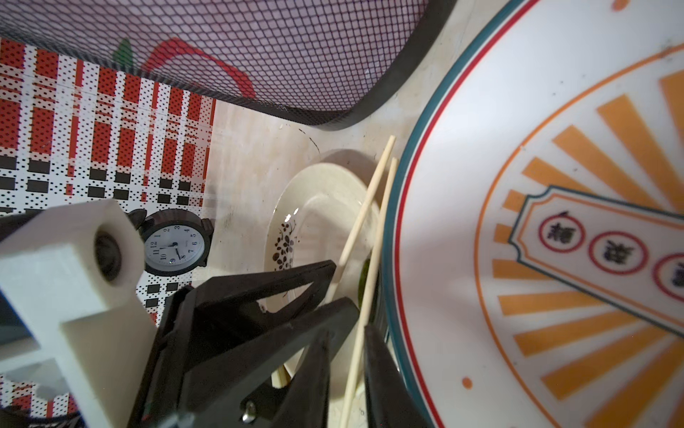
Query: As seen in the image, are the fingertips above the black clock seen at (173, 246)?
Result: no
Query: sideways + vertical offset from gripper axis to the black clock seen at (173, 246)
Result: 29.4 centimetres to the left, 14.5 centimetres down
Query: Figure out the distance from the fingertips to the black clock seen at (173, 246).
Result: ~42.7 centimetres
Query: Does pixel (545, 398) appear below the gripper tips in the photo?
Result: yes
